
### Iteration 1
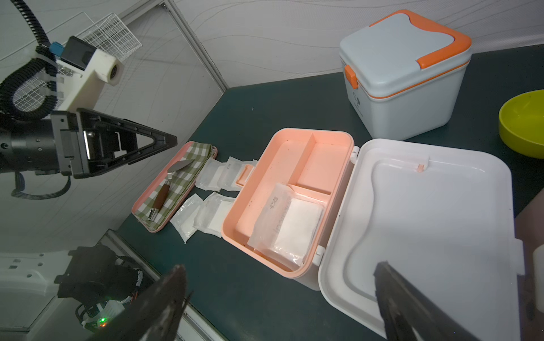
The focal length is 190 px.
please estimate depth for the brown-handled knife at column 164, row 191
612mm, roughly.

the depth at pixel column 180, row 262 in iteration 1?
It's about 460mm away.

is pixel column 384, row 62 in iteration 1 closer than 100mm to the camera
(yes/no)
No


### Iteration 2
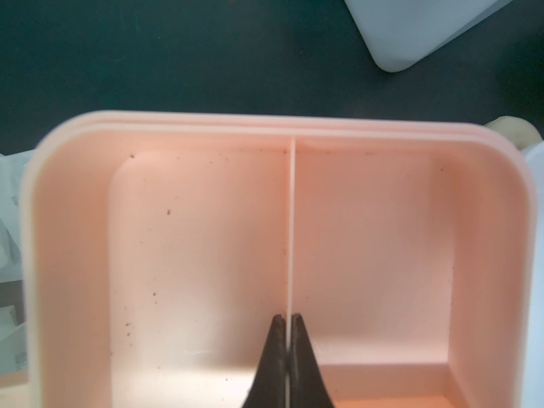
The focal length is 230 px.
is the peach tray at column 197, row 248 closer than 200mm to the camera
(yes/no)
Yes

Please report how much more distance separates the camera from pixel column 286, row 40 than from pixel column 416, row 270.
That's about 88mm.

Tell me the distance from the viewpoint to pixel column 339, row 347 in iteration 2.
Looks like 114mm.

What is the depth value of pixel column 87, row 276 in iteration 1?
Roughly 374mm from the viewpoint.

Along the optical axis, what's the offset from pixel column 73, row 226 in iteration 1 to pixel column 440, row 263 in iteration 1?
Approximately -385mm.

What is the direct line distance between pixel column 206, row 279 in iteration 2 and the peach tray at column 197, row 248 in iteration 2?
They're about 15mm apart.

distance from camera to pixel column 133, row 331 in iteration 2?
About 113mm.

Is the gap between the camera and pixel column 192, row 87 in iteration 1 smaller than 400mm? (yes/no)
No

